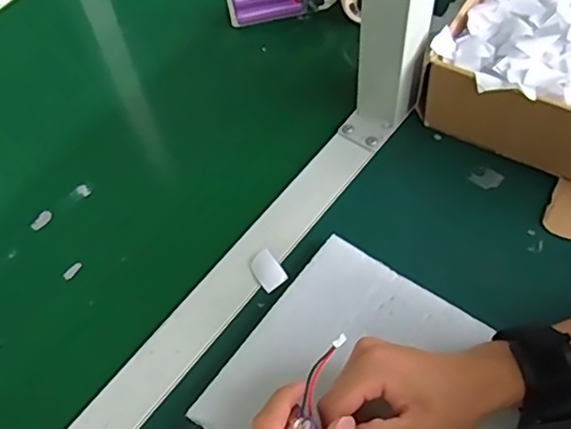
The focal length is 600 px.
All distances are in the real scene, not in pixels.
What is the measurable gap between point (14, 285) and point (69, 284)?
46mm

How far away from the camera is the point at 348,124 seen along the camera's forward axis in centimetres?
54.2

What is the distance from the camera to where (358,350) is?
35.5 centimetres

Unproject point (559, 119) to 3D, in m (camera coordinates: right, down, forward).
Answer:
(0.202, -0.068, 0.451)

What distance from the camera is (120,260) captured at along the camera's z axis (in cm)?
48.8

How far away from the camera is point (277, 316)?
43.9cm

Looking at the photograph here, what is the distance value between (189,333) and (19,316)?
14.1 centimetres

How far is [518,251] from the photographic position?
1.538 ft

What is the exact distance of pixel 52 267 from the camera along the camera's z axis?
49.2cm

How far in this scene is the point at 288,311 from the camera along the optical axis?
441 mm

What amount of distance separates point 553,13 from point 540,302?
233 mm

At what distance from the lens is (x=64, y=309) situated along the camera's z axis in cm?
46.9

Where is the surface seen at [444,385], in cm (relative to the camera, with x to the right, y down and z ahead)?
(9.3, 10.0, 33.8)

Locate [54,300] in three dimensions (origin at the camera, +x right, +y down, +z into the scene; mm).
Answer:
(-185, 70, 475)

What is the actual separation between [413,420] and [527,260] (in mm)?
199

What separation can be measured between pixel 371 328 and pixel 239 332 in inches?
3.87

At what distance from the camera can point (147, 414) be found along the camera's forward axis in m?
0.414
